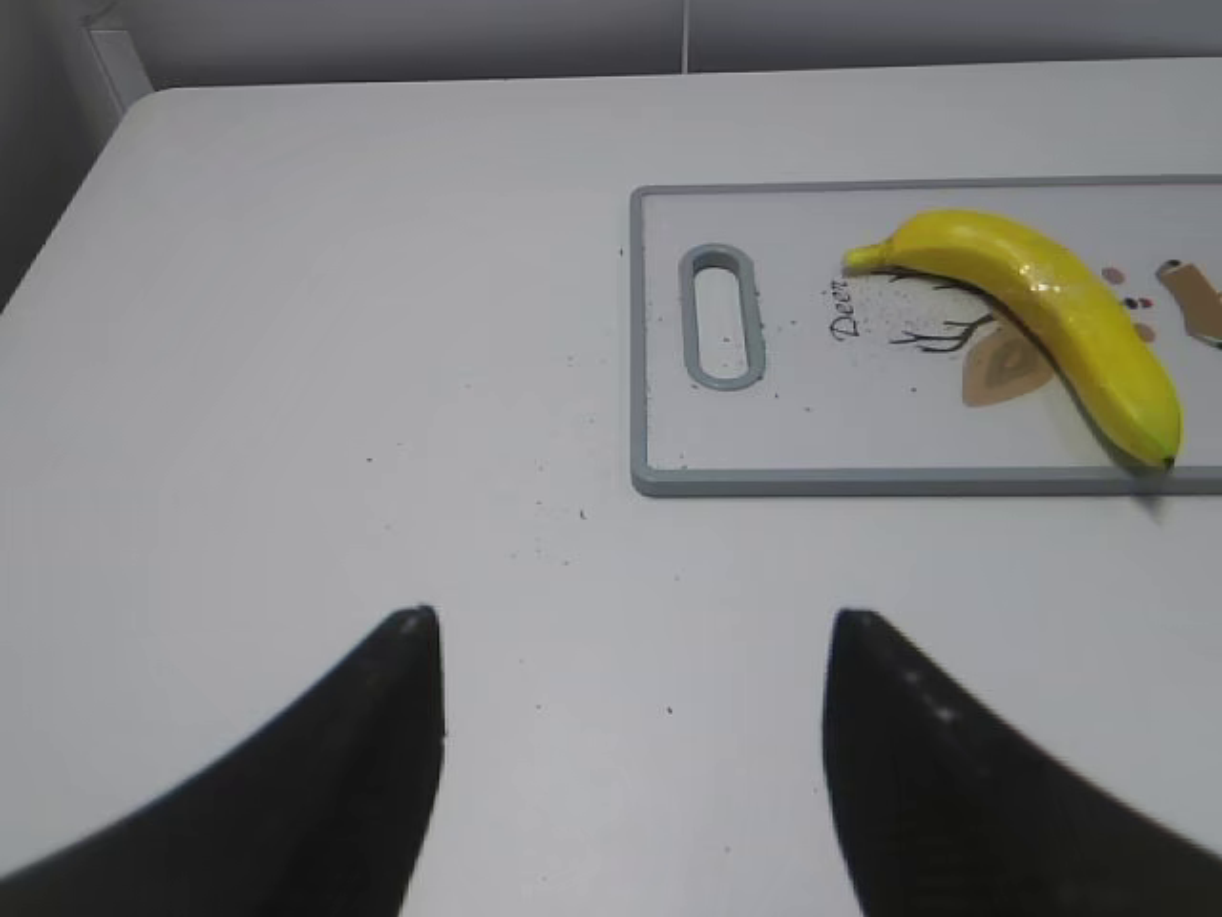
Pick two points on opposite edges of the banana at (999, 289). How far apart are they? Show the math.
Actual size ≈ 15.9 cm
Endpoints: (900, 225), (1178, 404)
Apparent size = √((1178 - 900)² + (404 - 225)²) = 331 px
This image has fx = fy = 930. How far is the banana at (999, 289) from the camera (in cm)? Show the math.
Depth = focal length × actual size / apparent size = 930 × 15.9 / 331 = 44.7 cm
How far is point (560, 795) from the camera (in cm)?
33.5
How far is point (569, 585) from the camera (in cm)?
39.0
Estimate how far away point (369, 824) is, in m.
0.093
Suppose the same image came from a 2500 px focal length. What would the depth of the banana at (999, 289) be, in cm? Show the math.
Depth = focal length × actual size / apparent size = 2500 × 15.9 / 331 = 120.1 cm
